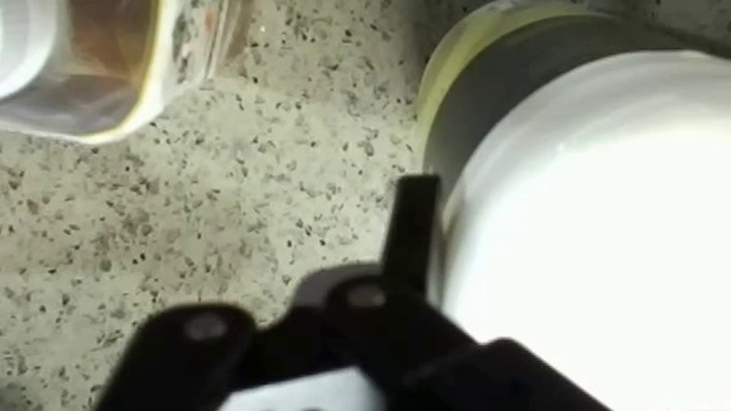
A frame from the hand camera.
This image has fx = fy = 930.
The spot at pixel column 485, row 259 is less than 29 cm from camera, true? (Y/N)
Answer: Y
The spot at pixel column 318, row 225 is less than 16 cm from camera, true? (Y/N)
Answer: N
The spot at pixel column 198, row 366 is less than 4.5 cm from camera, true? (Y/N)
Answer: N
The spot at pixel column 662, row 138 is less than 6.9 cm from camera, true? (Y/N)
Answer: N
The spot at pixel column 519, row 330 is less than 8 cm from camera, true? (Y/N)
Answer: N
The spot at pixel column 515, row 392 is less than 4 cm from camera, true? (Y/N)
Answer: N
